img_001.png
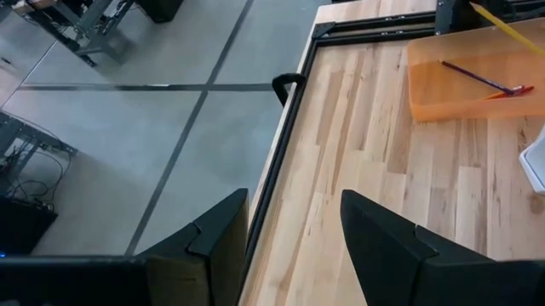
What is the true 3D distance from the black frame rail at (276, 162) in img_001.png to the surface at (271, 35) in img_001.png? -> ~2.06 meters
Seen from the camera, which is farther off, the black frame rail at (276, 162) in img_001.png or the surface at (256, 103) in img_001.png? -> the surface at (256, 103) in img_001.png
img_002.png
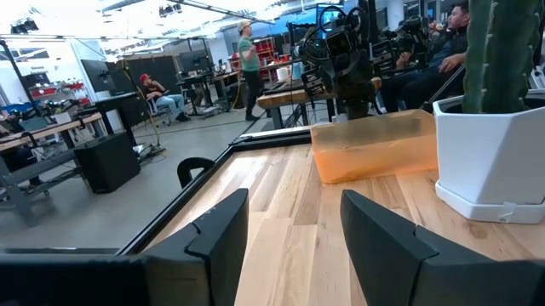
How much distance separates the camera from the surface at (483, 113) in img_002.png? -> ~0.33 meters
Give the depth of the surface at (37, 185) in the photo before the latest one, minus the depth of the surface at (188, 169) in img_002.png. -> 1.92 meters
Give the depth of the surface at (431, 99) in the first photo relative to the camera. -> ~0.60 meters
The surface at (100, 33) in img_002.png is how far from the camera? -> ~4.97 meters
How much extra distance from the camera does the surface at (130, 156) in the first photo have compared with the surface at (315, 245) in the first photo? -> ~1.79 meters
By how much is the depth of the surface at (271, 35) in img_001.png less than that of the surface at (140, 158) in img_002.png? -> 1.88 meters
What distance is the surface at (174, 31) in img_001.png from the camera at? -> ~3.15 meters
